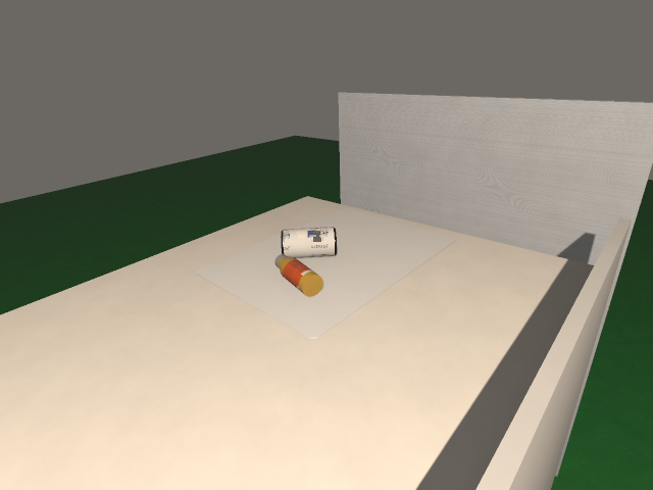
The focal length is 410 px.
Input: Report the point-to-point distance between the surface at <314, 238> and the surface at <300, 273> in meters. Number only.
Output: 0.136
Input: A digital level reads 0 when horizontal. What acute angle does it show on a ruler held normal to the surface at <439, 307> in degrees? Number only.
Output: 90
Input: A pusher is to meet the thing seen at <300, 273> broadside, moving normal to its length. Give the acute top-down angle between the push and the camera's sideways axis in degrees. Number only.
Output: 33
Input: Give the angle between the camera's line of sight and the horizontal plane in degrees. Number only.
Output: 25
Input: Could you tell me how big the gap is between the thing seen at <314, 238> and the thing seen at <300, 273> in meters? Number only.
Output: 0.023
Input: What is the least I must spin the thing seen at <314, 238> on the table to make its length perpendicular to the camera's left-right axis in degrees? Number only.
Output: 88
